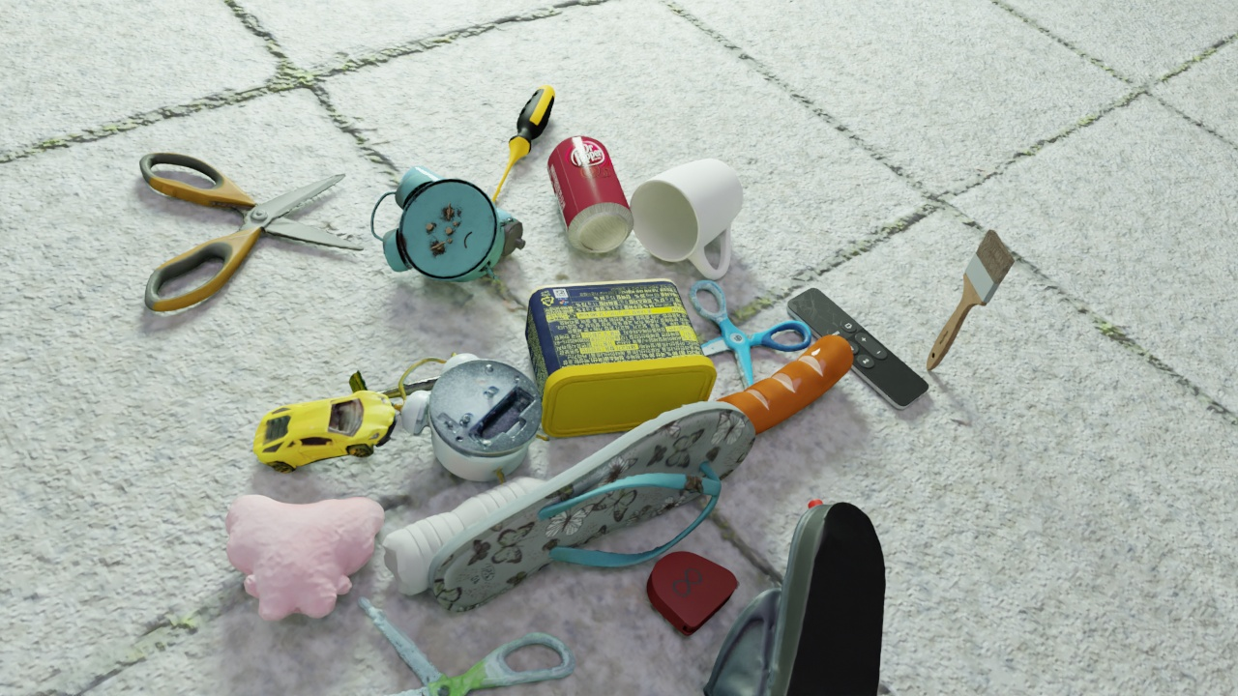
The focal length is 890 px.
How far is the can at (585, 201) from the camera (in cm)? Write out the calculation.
Opposite edges: (573, 136), (607, 252)
True size parallel to the image plane: about 11.6 cm
Apparent size = sqrt((607 - 573)^2 + (252 - 136)^2) = 121 px
Depth = focal length * true size / apparent size = 890 * 11.6 / 121 = 85.3 cm
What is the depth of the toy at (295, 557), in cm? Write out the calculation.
Opposite edges: (226, 523), (383, 523)
True size parallel to the image plane: about 10.3 cm
Apparent size = 383 - 226 = 157 px
Depth = focal length * true size / apparent size = 890 * 10.3 / 157 = 58.4 cm
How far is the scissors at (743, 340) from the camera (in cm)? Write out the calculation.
Opposite edges: (689, 289), (810, 344)
True size parallel to the image plane: about 12.0 cm
Apparent size = sqrt((810 - 689)^2 + (344 - 289)^2) = 133 px
Depth = focal length * true size / apparent size = 890 * 12.0 / 133 = 80.3 cm
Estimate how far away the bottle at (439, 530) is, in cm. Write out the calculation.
Opposite edges: (383, 554), (544, 482)
True size parallel to the image plane: about 12.2 cm
Apparent size = sqrt((544 - 383)^2 + (554 - 482)^2) = 176 px
Depth = focal length * true size / apparent size = 890 * 12.2 / 176 = 61.7 cm
